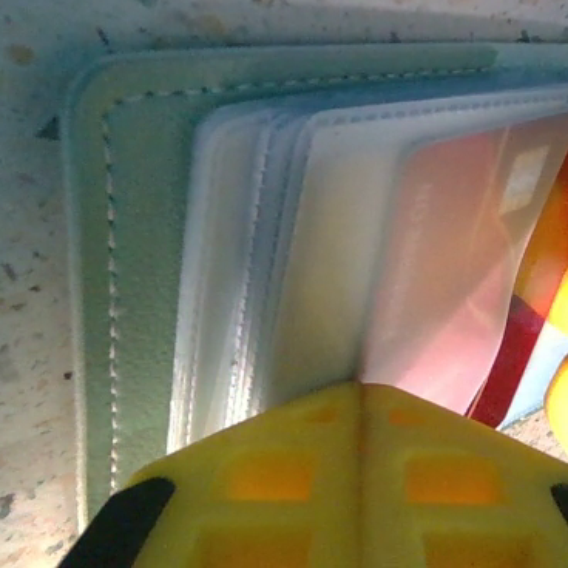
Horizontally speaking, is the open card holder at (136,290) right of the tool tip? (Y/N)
N

